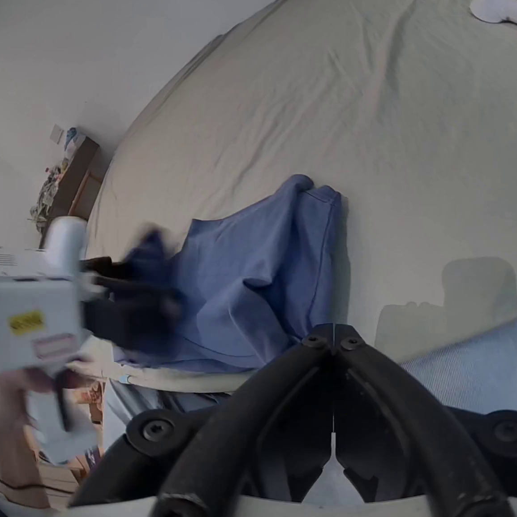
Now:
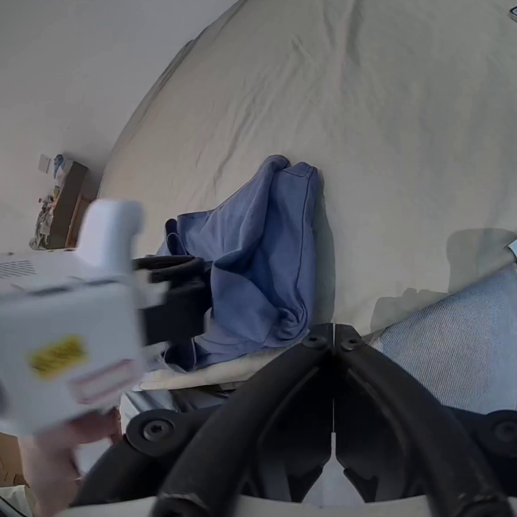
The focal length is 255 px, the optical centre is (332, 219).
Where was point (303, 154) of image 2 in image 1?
[330, 177]
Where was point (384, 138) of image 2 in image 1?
[416, 174]
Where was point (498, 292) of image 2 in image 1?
[507, 339]
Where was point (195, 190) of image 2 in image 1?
[211, 192]
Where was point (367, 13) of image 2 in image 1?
[407, 39]
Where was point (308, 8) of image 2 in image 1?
[346, 24]
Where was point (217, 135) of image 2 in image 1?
[240, 140]
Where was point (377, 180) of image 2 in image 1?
[405, 217]
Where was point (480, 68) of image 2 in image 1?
[516, 116]
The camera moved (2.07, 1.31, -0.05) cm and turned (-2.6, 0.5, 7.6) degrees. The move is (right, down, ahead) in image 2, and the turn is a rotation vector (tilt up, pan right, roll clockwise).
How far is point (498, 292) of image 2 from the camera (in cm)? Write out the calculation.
Match in image 1: (507, 339)
Lens distortion: too large to triangulate
Depth by eye ≈ 15.2 cm
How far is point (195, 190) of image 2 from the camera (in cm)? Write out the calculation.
Match in image 1: (211, 192)
Lens distortion: too large to triangulate
Depth by eye ≈ 35.9 cm
